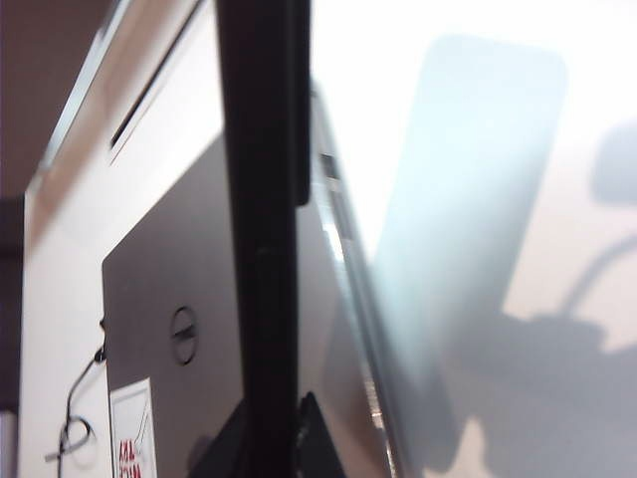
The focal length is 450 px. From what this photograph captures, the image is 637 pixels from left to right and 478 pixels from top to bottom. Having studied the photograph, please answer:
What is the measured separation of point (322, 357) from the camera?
213mm

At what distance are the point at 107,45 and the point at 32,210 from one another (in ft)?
1.574

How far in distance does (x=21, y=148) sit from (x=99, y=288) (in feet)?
1.055

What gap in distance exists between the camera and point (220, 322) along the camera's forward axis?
284 millimetres

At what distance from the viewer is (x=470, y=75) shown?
18.3 cm

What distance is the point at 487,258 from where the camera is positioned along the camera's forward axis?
0.173m

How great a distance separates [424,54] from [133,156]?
37.3cm

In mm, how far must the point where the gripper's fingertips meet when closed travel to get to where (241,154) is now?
62

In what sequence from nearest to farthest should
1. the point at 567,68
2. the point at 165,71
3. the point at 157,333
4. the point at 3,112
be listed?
1. the point at 567,68
2. the point at 157,333
3. the point at 165,71
4. the point at 3,112

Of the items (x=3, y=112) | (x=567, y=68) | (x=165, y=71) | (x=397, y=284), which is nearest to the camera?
(x=567, y=68)

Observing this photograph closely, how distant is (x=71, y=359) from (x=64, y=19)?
0.418 m

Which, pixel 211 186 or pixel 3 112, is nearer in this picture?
pixel 211 186

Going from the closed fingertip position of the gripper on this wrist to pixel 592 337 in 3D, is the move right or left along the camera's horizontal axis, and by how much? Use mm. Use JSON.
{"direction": "right", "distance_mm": 94}

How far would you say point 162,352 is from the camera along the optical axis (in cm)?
34.4

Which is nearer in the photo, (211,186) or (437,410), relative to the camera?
(437,410)

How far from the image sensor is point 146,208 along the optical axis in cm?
44.4

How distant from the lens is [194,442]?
29.8cm

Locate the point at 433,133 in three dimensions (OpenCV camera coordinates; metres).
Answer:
(0.047, -0.045, 0.196)

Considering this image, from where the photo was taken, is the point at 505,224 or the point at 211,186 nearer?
the point at 505,224

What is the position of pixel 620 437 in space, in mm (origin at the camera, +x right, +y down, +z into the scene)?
(91, 62, 139)

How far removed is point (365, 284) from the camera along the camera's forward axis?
0.215 m

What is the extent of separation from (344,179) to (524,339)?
0.381 feet

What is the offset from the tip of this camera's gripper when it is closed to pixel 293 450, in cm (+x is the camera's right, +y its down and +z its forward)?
(0.4, -0.1, -1.8)

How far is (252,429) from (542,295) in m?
0.120

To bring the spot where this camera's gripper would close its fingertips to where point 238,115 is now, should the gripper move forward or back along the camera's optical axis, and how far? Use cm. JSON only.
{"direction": "back", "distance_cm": 4.3}

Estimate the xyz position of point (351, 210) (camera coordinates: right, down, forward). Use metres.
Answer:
(0.014, -0.014, 0.229)

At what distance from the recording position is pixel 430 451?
0.186 m
